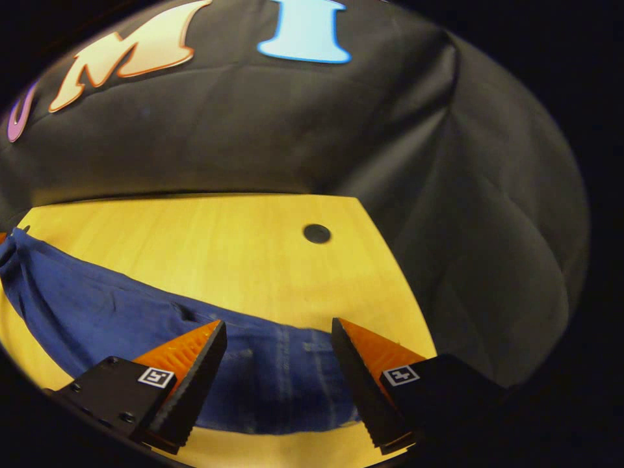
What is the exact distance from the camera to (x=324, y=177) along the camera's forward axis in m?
0.460

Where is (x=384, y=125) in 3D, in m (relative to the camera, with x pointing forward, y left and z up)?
(0.375, -0.166, 0.264)

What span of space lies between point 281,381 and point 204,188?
0.419 meters

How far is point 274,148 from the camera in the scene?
1.189 ft

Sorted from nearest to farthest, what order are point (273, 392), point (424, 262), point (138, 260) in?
1. point (273, 392)
2. point (138, 260)
3. point (424, 262)

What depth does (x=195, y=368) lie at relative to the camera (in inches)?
2.80

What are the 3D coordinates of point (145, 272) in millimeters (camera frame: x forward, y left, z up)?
(230, 241, -65)

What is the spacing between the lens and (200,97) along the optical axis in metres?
0.229

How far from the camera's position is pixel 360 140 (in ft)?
1.309

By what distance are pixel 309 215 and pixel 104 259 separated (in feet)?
1.321

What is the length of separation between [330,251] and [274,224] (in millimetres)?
115

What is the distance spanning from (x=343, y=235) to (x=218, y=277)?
237 millimetres

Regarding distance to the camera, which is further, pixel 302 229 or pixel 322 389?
pixel 302 229

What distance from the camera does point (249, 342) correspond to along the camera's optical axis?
7.74 inches

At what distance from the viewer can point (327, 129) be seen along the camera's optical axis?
0.360 meters

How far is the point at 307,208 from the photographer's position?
43.8 centimetres

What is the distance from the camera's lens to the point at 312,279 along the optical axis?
0.986 ft

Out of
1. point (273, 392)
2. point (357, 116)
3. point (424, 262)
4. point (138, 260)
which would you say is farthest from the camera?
point (424, 262)

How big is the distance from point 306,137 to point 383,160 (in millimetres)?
200

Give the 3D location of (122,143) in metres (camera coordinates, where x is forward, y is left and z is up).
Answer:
(0.223, 0.332, 0.196)

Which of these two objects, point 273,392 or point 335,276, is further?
point 335,276

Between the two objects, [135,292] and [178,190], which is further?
[178,190]

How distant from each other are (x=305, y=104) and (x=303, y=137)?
0.254 feet
